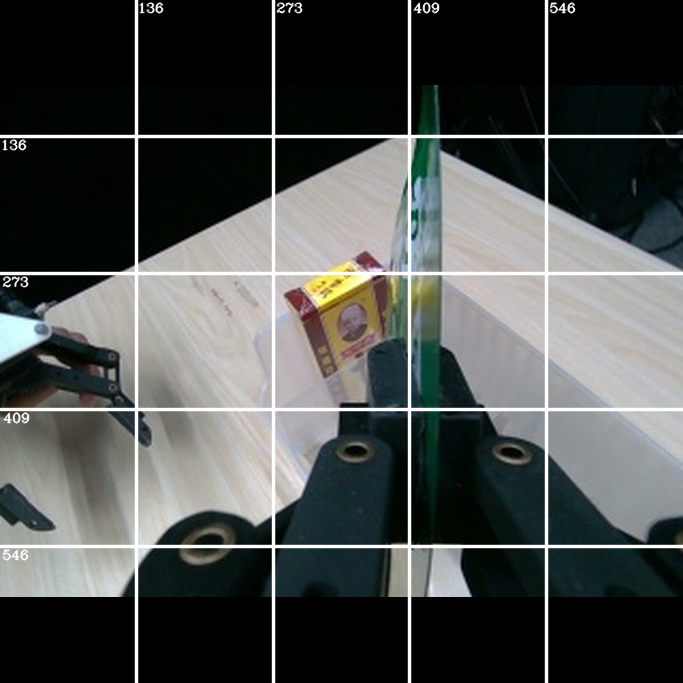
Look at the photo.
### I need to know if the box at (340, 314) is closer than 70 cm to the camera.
Yes.

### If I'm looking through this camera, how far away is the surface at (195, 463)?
About 36.3 cm.

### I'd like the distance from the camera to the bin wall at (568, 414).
About 25.8 cm.

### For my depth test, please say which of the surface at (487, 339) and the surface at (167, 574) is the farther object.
The surface at (487, 339).

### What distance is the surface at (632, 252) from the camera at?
About 41.6 cm.

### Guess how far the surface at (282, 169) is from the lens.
About 97.4 cm.

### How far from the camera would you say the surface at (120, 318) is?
About 49.2 cm.

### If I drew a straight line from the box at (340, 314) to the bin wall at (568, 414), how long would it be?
About 14.3 cm.

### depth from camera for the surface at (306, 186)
About 59.5 cm.

